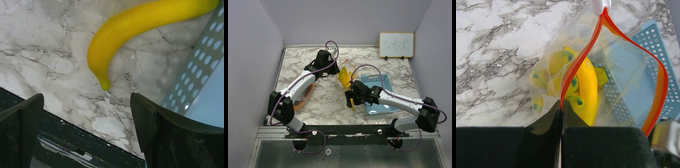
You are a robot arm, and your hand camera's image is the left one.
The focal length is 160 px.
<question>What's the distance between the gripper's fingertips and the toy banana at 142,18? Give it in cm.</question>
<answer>~9.8 centimeters</answer>
